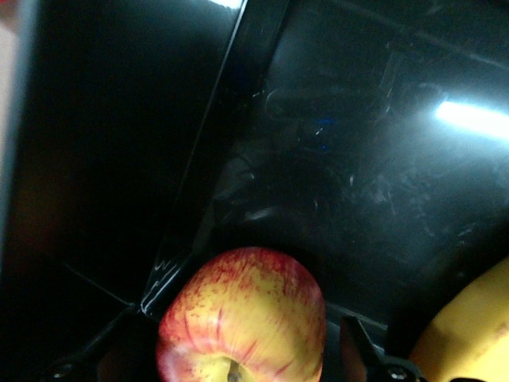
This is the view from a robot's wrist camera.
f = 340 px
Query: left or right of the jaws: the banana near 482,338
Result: Right.
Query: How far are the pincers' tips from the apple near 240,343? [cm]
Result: About 5.0 centimetres.
